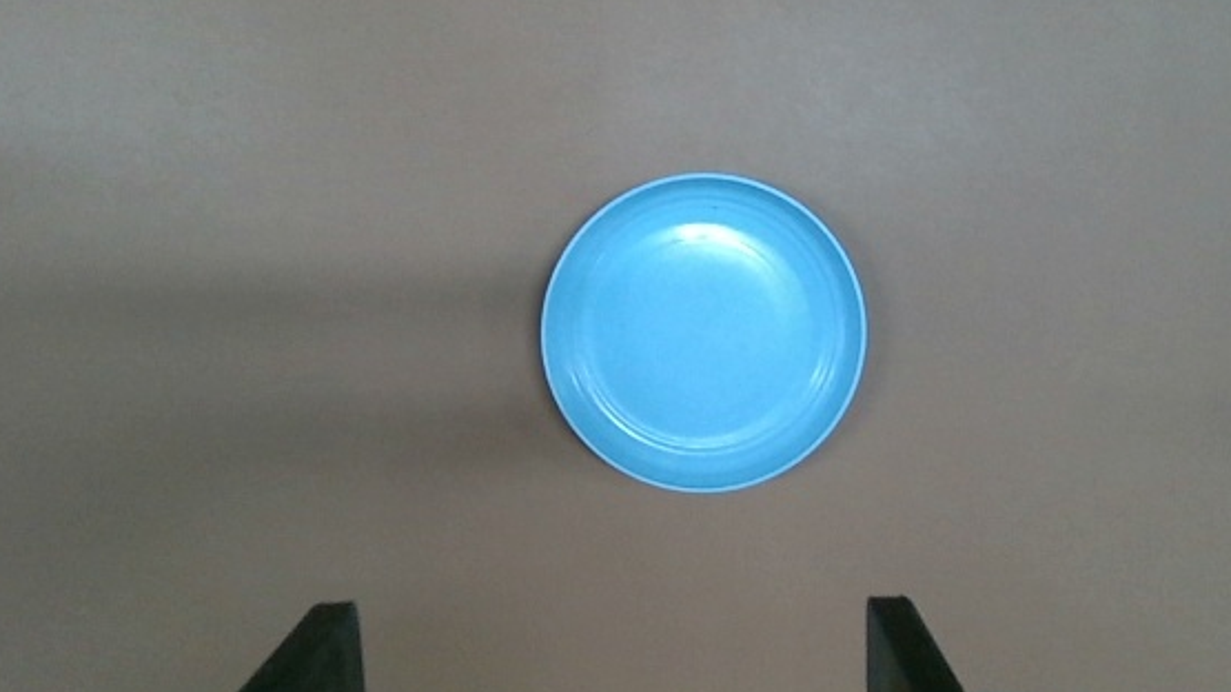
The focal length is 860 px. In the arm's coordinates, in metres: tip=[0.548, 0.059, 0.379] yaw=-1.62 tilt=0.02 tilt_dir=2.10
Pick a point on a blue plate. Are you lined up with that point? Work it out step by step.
Blue plate: pixel (704, 304)
Going straight down, the gripper lands at: (661, 317)
Offset right in the image ≈ 0.027 m
Offset up in the image ≈ 0.007 m
Image right, in the arm's axes = (cos(yaw), sin(yaw)) = (cos(-1.62), sin(-1.62)) = (-0.049, -0.999)
Image up, in the arm's axes = (-sin(yaw), cos(yaw)) = (0.999, -0.049)
Move = offset right · image right + offset up · image up = 0.027 · (-0.049, -0.999) + 0.007 · (0.999, -0.049) = (0.006, -0.027) m
Goal = tip + move = (0.548, 0.059) + (0.006, -0.027) = (0.554, 0.032) m
Distance to move = √(0.006² + (-0.027)²) = 0.028 m
Lined up (within 0.02 m)? 0.028 ≥ 0.02, so no
